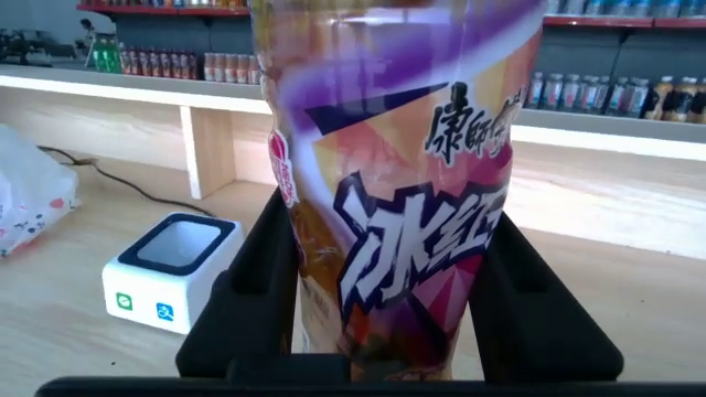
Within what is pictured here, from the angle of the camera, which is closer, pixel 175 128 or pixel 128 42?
pixel 175 128

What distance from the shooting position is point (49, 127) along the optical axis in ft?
2.562

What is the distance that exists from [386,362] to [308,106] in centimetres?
6.9

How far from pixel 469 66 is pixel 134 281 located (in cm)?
36.2

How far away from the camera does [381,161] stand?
0.070 metres

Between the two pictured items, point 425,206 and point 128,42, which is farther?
point 128,42

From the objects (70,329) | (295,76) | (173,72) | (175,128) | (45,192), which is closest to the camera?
(295,76)

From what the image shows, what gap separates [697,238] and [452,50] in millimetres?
655

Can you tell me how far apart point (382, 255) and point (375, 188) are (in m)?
0.016

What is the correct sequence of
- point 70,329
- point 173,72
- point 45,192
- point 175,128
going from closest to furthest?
point 70,329 → point 45,192 → point 175,128 → point 173,72

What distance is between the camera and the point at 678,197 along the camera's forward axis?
19.37 inches

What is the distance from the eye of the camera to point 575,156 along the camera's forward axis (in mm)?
508

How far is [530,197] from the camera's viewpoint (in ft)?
1.808

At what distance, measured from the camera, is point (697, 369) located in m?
0.354

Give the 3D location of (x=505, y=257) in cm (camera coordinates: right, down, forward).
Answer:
(3.9, 1.5, 9.0)

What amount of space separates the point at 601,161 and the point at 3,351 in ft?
2.402

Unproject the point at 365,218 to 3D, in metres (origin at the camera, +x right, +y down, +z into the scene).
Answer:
(0.003, 0.004, 0.076)

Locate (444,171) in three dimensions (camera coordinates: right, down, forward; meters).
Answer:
(0.019, -0.006, 0.072)

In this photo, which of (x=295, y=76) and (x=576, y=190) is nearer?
(x=295, y=76)

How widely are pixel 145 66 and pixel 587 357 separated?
8.385ft

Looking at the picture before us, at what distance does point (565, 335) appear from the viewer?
69 mm

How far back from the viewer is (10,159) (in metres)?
0.453

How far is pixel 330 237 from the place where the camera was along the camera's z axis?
0.268 ft
